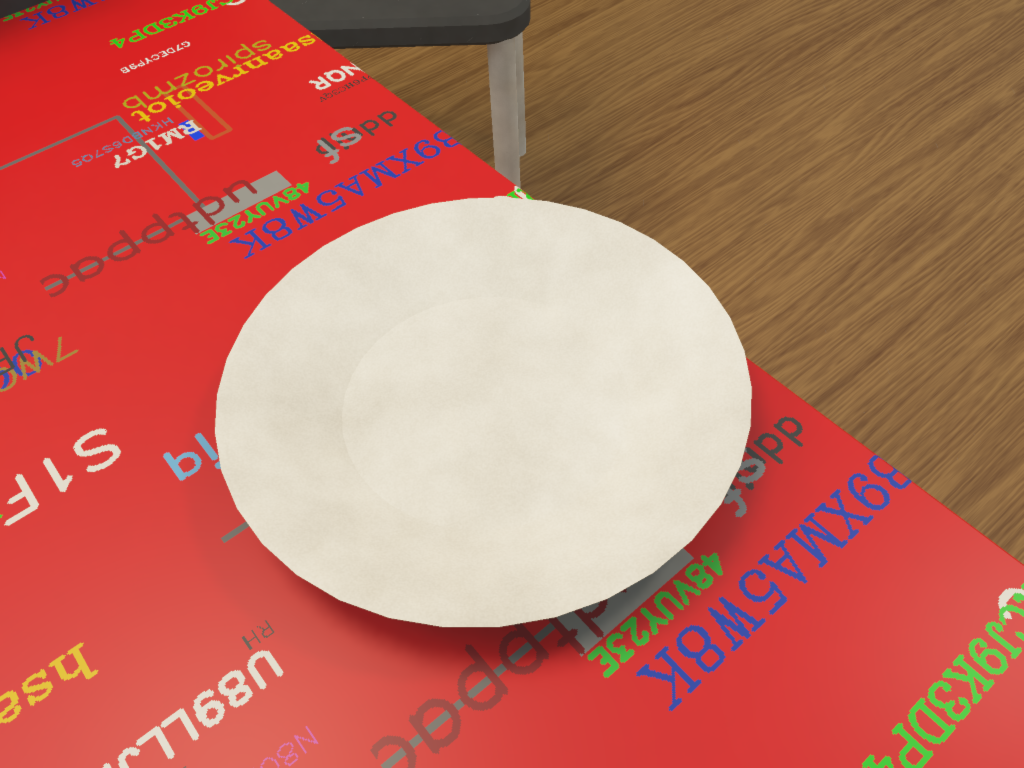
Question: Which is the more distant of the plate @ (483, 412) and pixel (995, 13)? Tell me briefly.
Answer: Looks like pixel (995, 13).

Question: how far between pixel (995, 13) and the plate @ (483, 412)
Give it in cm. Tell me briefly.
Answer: About 175.4 centimetres apart.

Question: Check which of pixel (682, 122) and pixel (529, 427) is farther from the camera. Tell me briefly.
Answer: Looks like pixel (682, 122).

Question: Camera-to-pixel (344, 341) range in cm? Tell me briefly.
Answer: Approximately 32.1 centimetres.

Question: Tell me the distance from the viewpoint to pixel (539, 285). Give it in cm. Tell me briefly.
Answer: Roughly 33.6 centimetres.

